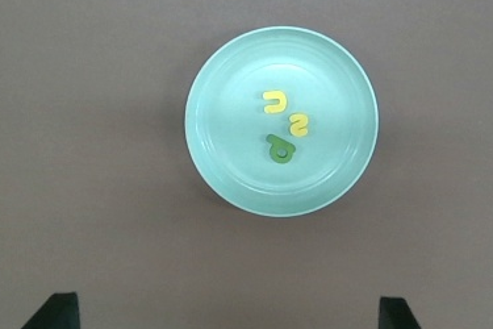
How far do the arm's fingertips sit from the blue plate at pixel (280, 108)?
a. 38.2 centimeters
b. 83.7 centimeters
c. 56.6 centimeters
a.
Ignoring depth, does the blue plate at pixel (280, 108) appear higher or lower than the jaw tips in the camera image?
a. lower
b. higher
b.
